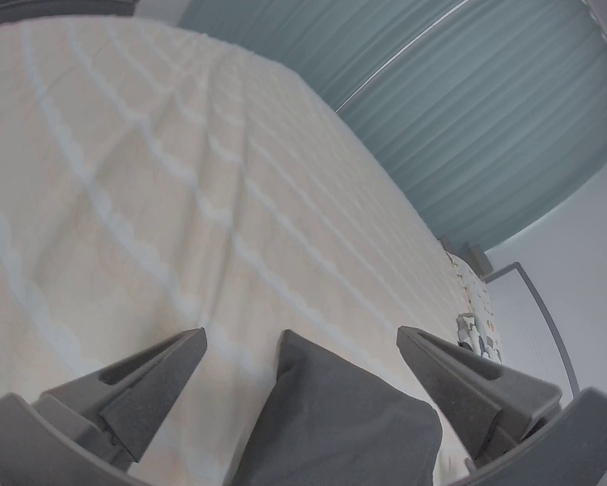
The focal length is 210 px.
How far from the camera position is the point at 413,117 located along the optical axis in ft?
3.76

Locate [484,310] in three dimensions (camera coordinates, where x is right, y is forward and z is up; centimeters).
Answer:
(96.5, 87.7, -37.1)

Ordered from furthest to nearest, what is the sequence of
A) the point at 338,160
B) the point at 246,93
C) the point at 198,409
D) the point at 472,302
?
the point at 472,302
the point at 338,160
the point at 246,93
the point at 198,409

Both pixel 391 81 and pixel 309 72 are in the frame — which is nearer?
pixel 391 81

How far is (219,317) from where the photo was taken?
0.461 ft

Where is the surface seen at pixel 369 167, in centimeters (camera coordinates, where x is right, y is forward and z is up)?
(27.2, 80.5, 31.0)

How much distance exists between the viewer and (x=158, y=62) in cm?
20.3

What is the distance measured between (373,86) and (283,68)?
65.9 cm

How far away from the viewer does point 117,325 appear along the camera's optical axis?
0.295 feet

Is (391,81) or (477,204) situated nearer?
(391,81)

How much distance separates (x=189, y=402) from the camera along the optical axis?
0.10 meters

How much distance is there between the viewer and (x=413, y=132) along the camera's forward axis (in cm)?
119.9

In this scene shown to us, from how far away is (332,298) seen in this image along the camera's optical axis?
24.1 cm

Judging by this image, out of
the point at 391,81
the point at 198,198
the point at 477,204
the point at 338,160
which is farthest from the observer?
the point at 477,204

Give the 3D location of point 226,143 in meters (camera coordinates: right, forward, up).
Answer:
(-0.095, 0.231, 0.122)

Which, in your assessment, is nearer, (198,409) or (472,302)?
(198,409)

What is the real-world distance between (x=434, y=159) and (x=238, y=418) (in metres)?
1.65

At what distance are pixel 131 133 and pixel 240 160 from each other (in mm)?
122

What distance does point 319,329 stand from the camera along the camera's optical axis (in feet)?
0.68

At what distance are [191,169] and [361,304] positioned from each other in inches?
10.37

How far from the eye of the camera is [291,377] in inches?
5.70

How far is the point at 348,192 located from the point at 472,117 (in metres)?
1.36

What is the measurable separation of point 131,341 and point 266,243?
14.3 cm
